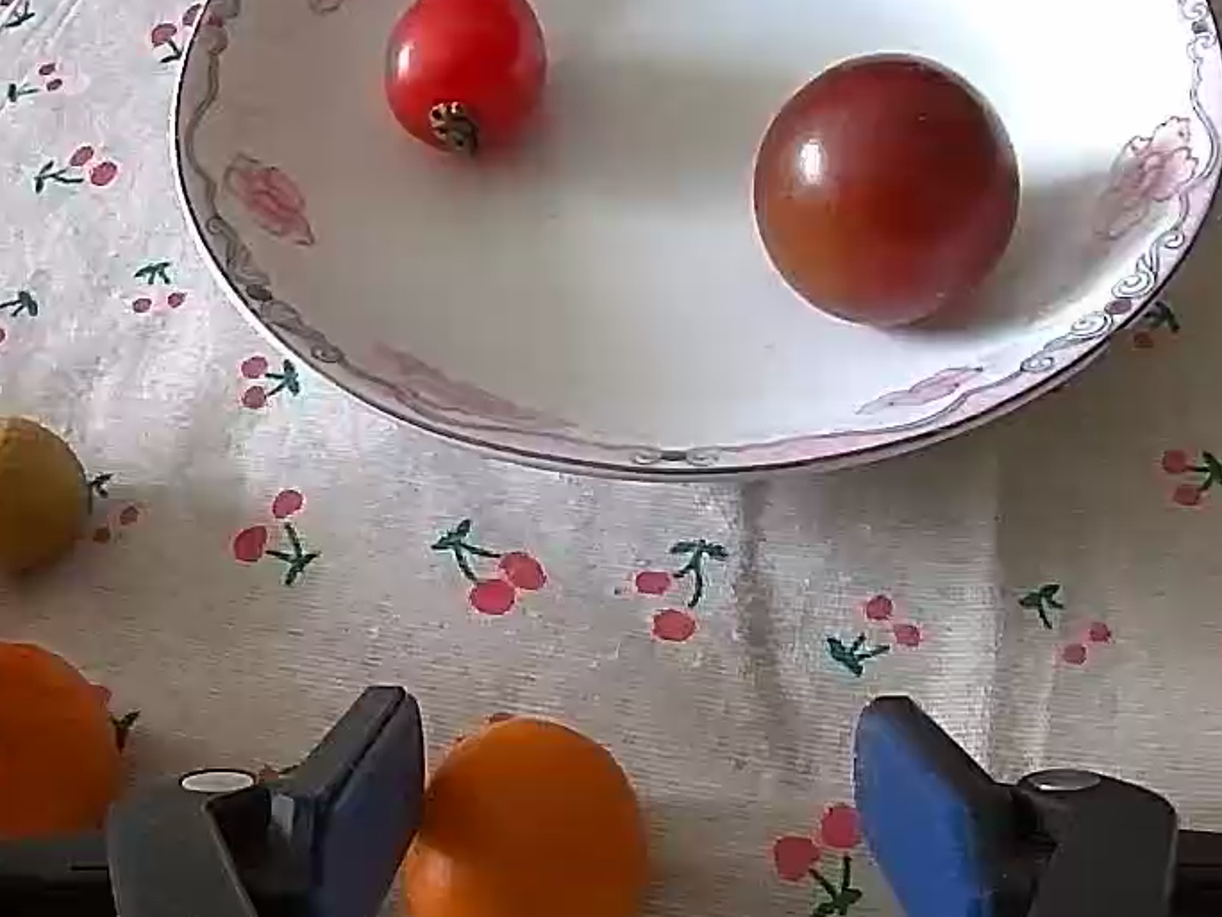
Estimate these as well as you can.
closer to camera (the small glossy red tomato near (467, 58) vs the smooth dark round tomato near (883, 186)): The smooth dark round tomato
